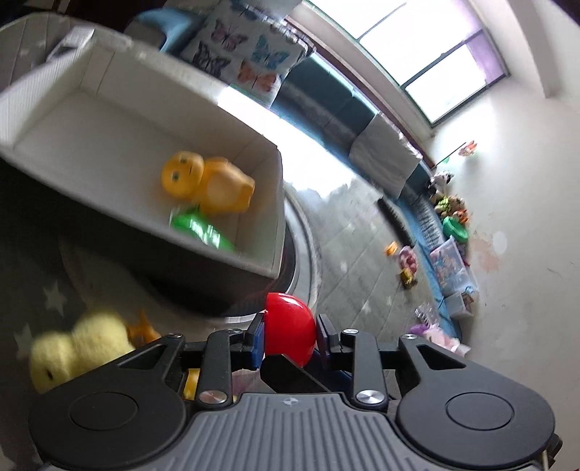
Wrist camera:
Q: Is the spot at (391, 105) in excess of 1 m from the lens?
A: yes
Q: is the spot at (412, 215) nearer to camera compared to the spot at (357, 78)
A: no
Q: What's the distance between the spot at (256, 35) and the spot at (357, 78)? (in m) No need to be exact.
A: 1.1
